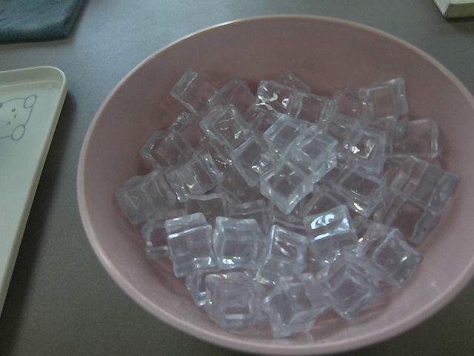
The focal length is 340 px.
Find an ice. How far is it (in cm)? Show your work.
Pixel: (188, 233)
Endpoints: (185, 216), (197, 270)
Span in the image = √((197 - 185)² + (270 - 216)²) = 55 px
True span ≈ 3.0 cm
Distance from the camera = focal length × true span / span in the image = 340 × 3.0 / 55 = 18.5 cm
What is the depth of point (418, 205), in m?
0.18
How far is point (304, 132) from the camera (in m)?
0.21
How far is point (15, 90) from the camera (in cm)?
36.4
